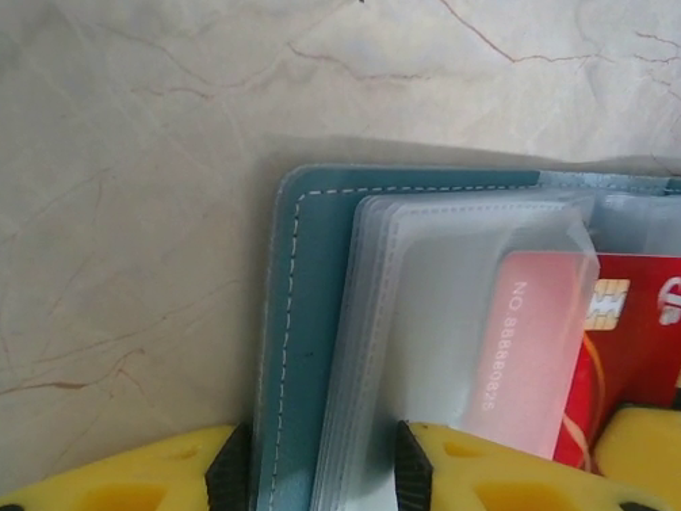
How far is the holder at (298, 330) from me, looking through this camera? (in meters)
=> Approximately 0.09 m
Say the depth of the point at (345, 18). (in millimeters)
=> Approximately 75 mm
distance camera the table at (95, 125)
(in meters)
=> Approximately 0.06 m
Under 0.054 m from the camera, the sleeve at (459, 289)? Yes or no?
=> No
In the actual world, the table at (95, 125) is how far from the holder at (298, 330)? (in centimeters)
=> Approximately 4 cm
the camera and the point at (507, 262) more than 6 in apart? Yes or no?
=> No
